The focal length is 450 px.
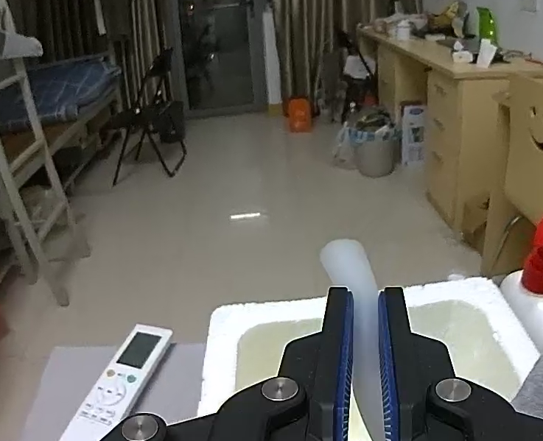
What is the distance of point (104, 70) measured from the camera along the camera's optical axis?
3141 millimetres

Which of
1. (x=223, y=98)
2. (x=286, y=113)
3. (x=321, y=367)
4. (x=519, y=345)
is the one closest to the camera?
(x=321, y=367)

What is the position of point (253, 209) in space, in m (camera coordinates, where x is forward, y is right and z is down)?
(2.340, -0.095, -0.055)

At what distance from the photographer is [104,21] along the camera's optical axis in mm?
2885

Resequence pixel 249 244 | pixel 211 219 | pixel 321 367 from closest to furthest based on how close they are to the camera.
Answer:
1. pixel 321 367
2. pixel 249 244
3. pixel 211 219

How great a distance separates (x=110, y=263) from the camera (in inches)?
79.12

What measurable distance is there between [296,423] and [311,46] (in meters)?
3.616

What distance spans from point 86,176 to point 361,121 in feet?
6.159

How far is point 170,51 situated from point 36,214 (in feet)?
4.193

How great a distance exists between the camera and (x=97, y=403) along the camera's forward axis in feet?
1.254

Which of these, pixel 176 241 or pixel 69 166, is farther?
pixel 69 166

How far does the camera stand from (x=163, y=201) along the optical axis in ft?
8.299

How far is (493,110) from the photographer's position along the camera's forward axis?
159.1 centimetres

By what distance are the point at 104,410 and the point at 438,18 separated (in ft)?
9.389

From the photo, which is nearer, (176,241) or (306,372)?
(306,372)

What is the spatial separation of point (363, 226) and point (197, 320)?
89.4 centimetres

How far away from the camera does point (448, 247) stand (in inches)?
72.86

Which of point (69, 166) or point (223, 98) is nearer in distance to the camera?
point (69, 166)

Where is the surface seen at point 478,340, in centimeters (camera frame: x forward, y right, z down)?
(23.9, 11.7, 7.2)

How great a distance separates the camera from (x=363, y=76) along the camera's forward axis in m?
2.883

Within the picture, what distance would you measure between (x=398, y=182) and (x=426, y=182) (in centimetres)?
24.0

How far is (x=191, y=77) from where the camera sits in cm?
374.9

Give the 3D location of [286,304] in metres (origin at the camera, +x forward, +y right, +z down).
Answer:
(0.268, 0.008, 0.050)
